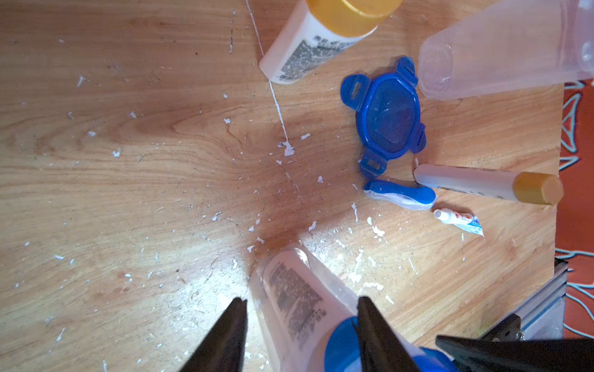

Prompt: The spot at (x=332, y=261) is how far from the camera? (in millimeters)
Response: 248

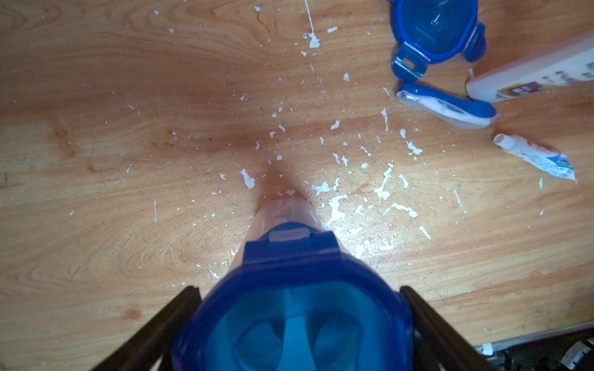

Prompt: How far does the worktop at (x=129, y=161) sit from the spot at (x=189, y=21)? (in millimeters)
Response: 133

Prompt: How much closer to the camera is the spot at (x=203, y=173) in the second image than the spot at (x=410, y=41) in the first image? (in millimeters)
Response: 47

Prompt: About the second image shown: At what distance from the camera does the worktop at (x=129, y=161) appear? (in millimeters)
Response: 195

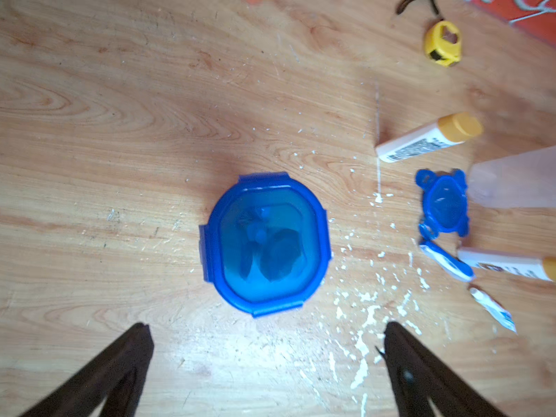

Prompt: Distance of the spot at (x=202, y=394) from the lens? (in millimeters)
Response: 271

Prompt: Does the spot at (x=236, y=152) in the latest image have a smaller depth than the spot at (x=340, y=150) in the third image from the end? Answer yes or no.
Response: No

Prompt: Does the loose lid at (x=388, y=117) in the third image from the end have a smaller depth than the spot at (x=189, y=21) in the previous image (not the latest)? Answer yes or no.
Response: No

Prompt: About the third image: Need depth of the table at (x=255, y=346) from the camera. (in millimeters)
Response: 292

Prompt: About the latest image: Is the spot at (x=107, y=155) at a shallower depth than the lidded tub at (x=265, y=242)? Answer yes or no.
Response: No

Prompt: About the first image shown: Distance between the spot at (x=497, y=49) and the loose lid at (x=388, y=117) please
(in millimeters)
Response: 99

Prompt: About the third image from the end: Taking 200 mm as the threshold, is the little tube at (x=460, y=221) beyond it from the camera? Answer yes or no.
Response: Yes

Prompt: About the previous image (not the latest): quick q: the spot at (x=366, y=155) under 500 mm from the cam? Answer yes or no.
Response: Yes

